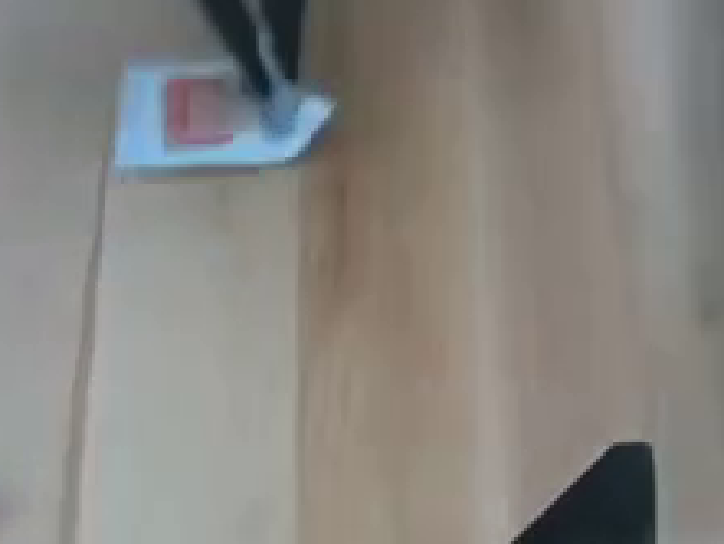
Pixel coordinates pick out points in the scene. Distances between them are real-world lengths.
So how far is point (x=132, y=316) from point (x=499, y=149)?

91 mm.

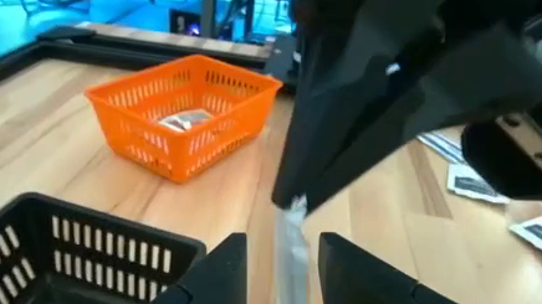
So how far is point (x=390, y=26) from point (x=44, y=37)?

583 mm.

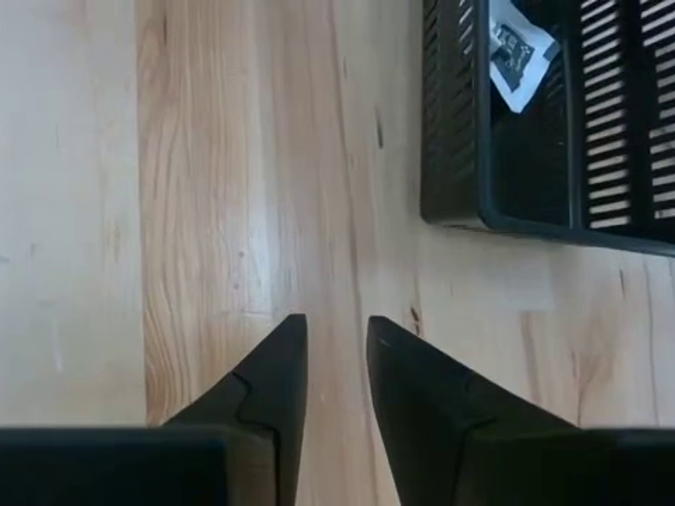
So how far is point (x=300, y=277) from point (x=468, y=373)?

95 mm.

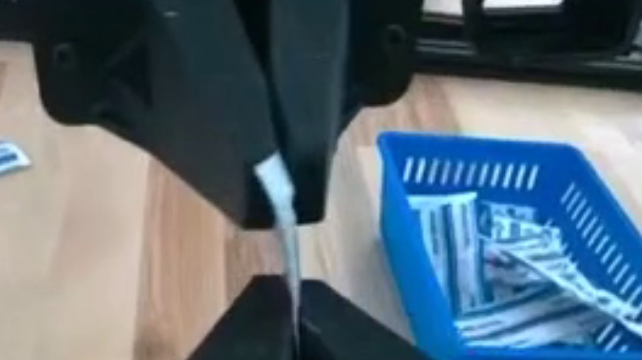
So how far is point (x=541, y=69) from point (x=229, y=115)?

552 mm.

